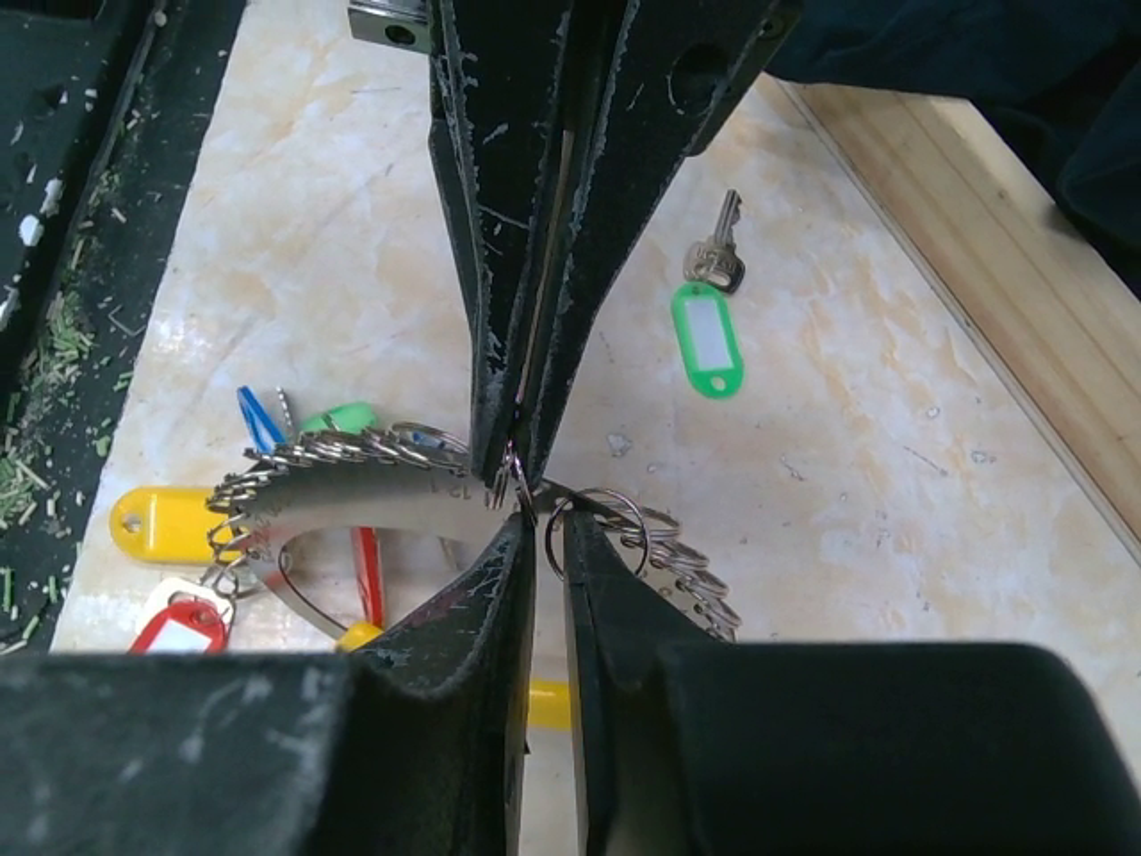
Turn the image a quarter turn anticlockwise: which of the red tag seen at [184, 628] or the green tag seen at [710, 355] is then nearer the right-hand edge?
the red tag
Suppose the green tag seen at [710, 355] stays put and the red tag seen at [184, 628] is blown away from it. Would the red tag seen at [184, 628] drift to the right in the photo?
no
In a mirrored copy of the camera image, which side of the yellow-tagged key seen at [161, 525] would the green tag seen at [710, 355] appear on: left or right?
left
